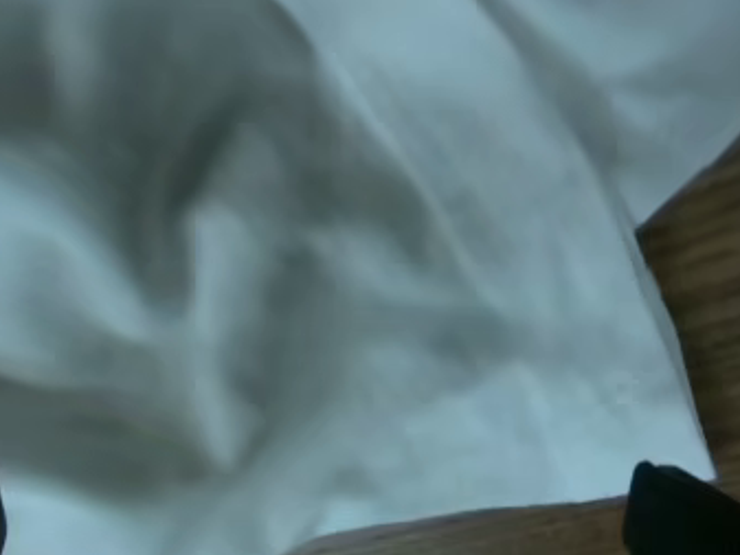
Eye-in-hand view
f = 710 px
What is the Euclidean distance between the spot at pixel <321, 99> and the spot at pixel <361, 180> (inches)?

About 0.6 inches.

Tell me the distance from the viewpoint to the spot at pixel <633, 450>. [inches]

About 5.4 inches.

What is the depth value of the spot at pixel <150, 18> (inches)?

About 4.9 inches.

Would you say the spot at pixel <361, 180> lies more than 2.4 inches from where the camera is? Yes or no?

Yes.

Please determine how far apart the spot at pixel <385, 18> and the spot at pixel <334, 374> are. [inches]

About 2.7 inches.

